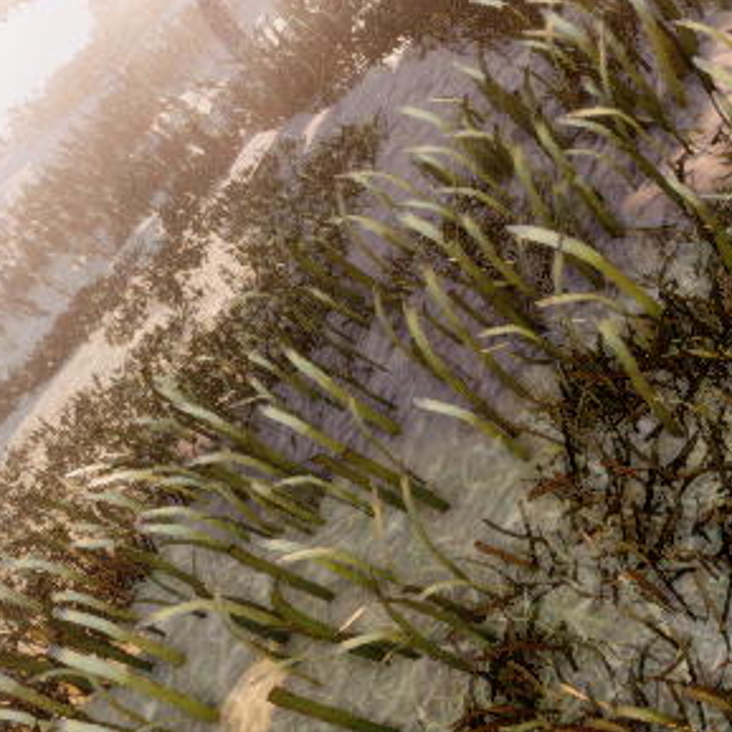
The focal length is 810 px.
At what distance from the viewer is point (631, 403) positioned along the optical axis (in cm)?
390

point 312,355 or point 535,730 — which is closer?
point 535,730

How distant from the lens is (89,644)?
6.73 meters

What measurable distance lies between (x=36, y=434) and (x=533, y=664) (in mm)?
13751

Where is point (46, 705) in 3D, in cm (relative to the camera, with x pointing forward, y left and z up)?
(736, 243, -263)

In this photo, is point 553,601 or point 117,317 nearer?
point 553,601

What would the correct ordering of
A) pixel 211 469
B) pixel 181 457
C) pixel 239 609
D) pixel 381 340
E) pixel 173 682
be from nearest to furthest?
pixel 239 609
pixel 211 469
pixel 173 682
pixel 381 340
pixel 181 457

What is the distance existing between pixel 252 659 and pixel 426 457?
1767 millimetres

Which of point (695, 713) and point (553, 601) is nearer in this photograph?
point (695, 713)

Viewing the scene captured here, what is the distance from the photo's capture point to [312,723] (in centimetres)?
484

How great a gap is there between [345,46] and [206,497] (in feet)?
36.2

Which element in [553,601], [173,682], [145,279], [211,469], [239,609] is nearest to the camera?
[553,601]

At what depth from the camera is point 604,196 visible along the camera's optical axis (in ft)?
17.8

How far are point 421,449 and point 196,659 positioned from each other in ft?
7.84

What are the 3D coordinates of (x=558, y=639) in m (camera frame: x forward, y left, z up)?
(3.62, -0.86, -1.19)

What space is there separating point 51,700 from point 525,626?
513 centimetres

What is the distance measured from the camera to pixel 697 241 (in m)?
4.10

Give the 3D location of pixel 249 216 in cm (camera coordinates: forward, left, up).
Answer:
(1400, 187, 257)

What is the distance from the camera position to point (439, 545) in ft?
15.6

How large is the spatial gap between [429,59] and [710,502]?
941 centimetres

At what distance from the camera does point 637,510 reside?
3.38 meters

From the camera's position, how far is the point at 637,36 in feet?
19.9

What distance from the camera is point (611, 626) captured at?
3.40 metres
